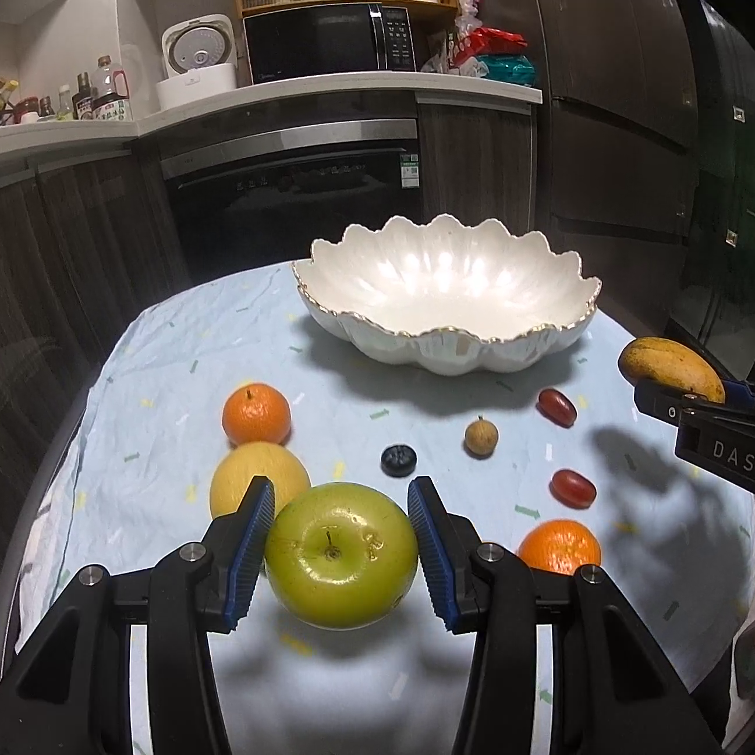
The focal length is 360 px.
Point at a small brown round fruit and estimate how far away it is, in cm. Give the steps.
Location: (482, 435)
Opposite edges: (471, 453), (491, 422)
Size in the image = √((491 - 471)² + (453 - 422)²) = 37 px
Physical size ≈ 2.2 cm
Distance from the camera = focal length × physical size / size in the image = 360 × 2.2 / 37 = 21.4 cm
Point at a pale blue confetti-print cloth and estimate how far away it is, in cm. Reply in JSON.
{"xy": [126, 498], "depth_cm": 20.7}
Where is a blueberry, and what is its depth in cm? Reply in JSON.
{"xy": [397, 461], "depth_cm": 20.8}
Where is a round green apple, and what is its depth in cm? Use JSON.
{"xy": [343, 551], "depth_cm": 9.0}
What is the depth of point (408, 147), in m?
0.668
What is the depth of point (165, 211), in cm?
68.3
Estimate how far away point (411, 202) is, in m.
0.759
